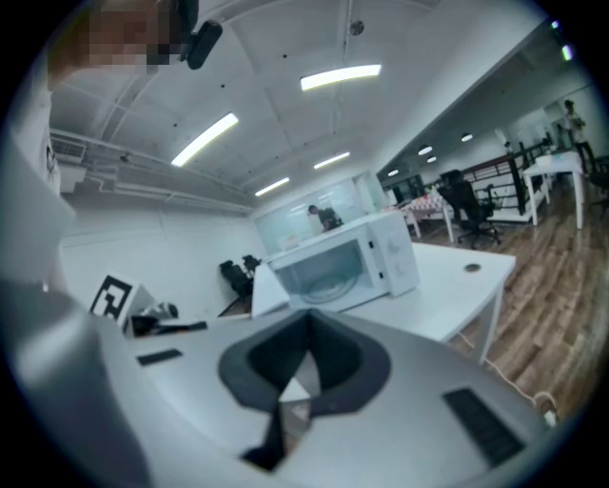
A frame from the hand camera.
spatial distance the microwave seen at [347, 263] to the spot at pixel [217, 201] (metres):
4.1
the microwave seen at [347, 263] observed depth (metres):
0.6
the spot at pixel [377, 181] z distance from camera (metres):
5.1
